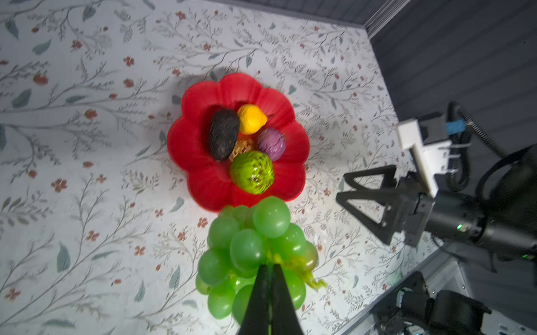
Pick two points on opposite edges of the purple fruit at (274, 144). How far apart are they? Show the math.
Physical span ≈ 5.5 cm
Opposite edges: (260, 133), (283, 152)
Span in the image = √((283 - 260)² + (152 - 133)²) = 30 px
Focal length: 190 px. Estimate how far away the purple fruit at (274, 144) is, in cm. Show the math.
Depth = focal length · physical span / span in the image = 190 · 5.5 / 30 = 34.8 cm
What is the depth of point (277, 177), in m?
0.385
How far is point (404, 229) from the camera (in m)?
0.230
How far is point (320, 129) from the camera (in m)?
0.475
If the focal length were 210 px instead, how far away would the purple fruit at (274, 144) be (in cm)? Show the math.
Depth = focal length · physical span / span in the image = 210 · 5.5 / 30 = 38.5 cm
